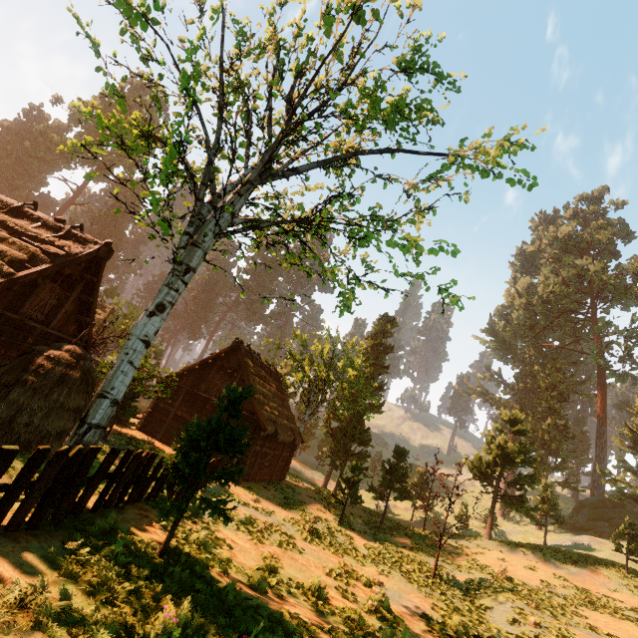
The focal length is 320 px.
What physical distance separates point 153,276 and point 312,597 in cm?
7548

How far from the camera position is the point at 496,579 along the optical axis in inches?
621

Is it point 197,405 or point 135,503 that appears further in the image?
point 197,405

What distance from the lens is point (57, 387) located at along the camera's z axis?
31.3 feet

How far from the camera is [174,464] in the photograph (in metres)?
7.12

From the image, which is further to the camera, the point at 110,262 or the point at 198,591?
the point at 110,262

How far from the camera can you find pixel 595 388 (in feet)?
227

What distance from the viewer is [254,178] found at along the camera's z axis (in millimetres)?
8992

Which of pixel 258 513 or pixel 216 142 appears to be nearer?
pixel 216 142

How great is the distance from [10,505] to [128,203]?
7178cm

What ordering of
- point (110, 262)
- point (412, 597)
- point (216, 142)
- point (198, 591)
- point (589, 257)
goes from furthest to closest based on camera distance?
1. point (110, 262)
2. point (589, 257)
3. point (412, 597)
4. point (216, 142)
5. point (198, 591)

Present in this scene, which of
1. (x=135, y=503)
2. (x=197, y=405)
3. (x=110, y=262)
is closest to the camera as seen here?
(x=135, y=503)

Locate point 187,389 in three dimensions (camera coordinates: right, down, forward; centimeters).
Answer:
(-901, 483, 2192)

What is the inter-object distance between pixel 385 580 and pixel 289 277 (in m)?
65.9

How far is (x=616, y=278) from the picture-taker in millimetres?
51344

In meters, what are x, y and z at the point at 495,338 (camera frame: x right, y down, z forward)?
(37.44, 4.11, 67.50)

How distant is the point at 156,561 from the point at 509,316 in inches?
3024

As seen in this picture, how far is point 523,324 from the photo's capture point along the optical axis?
2409 inches

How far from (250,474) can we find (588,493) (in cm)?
9134

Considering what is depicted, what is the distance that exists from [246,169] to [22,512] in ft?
34.1

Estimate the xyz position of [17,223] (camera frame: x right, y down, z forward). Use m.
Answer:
(-11.57, -3.65, 12.23)

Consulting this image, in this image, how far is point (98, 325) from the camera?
31344mm

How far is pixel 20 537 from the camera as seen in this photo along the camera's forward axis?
498cm
